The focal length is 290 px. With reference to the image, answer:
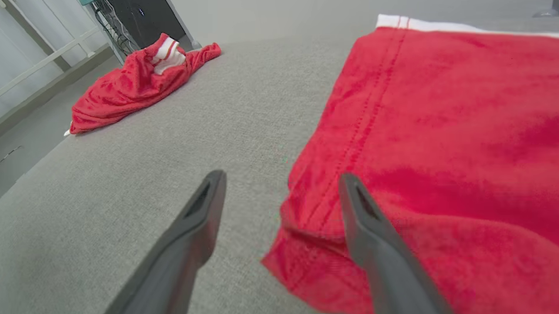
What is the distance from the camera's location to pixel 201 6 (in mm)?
877

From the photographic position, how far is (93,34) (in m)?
2.334

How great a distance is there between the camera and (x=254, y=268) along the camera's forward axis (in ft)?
0.483

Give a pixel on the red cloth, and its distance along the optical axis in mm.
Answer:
(498, 132), 99 mm

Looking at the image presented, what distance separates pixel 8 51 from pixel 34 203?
2452mm

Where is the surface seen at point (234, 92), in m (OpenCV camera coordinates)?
(-0.047, -0.068, 0.305)

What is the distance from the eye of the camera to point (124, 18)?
66.50 inches

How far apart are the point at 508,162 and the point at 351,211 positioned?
5.8 cm

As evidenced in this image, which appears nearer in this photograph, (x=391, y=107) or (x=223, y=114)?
(x=391, y=107)

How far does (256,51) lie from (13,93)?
8.167 ft

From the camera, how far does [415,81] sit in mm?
133

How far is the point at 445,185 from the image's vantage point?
0.099 meters

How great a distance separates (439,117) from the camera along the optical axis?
4.58 inches

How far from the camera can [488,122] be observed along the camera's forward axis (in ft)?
0.340

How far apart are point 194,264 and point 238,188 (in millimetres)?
118

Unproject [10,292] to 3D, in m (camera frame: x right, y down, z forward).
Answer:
(-0.222, 0.112, 0.228)

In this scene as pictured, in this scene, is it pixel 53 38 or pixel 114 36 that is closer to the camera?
pixel 114 36
